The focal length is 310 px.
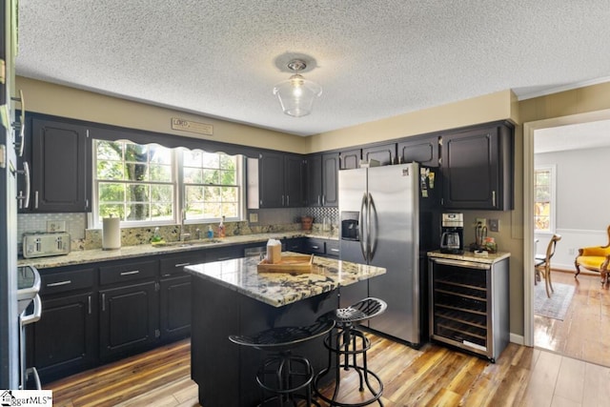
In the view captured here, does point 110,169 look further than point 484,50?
Yes

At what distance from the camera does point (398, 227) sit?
3152 mm

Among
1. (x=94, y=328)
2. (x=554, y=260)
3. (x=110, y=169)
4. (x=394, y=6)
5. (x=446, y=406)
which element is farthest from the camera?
(x=554, y=260)

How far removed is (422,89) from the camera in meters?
2.92

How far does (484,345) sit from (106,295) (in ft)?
11.3

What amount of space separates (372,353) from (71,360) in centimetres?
260

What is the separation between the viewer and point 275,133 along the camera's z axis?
4.67m

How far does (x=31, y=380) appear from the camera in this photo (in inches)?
87.7

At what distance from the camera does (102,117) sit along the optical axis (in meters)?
3.03

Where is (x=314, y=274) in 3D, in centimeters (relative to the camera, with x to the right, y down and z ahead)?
(6, 46, 200)

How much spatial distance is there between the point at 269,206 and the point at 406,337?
247 centimetres

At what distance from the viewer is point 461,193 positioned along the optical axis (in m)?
3.23

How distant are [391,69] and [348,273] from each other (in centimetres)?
165

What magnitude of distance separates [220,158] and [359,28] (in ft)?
9.52

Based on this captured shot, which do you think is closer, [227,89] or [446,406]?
[446,406]

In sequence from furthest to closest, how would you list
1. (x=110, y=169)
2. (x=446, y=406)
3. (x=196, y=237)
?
(x=196, y=237)
(x=110, y=169)
(x=446, y=406)

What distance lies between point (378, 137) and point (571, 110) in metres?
1.92

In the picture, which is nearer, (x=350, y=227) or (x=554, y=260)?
(x=350, y=227)

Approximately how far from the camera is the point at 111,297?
107 inches

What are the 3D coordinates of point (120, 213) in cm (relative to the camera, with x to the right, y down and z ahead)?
(-205, 12, 342)

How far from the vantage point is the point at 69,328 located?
2518 millimetres

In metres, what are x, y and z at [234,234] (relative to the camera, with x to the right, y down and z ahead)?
(-0.99, 0.44, 4.34)

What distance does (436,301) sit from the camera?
3191 mm
